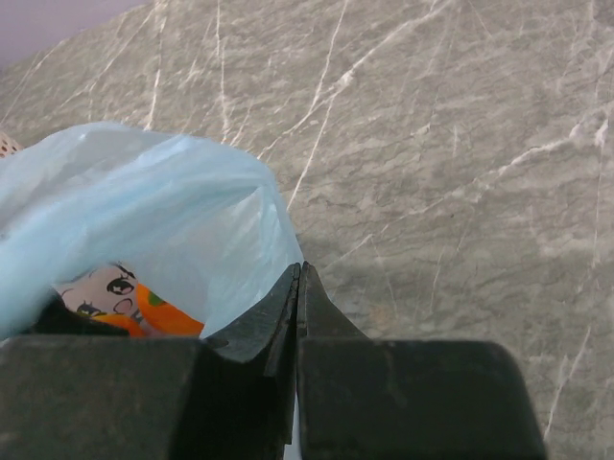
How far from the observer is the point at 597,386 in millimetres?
208

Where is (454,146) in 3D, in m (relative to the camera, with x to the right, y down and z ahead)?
(0.110, -0.065, 0.296)

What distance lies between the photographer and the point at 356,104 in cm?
35.0

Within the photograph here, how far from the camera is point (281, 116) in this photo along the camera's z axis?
38.4 centimetres

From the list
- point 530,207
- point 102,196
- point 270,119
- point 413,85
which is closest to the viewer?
point 102,196

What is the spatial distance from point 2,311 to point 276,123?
0.277 meters

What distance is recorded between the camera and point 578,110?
268 millimetres

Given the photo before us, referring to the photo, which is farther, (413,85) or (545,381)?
(413,85)

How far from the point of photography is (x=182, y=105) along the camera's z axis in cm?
45.8

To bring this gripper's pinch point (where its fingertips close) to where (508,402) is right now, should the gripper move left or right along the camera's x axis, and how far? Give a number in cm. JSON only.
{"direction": "right", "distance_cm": 2.1}

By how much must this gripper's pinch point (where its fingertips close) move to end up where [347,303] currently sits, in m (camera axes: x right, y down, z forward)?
(0.030, 0.038, 0.135)

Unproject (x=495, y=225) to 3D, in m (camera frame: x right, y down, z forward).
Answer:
(0.126, -0.002, 0.262)

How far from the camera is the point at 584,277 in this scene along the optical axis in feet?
0.753

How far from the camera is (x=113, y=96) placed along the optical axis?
0.534m

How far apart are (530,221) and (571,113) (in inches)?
3.51

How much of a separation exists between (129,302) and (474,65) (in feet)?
1.099

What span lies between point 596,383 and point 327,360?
24.8 centimetres

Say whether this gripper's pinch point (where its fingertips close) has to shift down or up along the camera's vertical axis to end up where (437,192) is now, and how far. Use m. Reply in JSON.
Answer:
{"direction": "up", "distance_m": 0.046}

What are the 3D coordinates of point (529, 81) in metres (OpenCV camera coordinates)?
(0.167, -0.114, 0.290)

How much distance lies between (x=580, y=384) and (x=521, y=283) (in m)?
0.064

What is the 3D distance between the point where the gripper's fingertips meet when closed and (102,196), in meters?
0.098

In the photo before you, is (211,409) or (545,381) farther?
(545,381)

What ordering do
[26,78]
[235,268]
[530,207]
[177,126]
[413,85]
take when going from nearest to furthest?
[235,268]
[530,207]
[413,85]
[177,126]
[26,78]

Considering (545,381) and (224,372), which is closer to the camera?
(224,372)

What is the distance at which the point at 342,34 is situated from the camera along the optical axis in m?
0.392

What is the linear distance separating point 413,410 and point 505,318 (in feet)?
0.793

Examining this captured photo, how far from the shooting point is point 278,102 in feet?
1.290
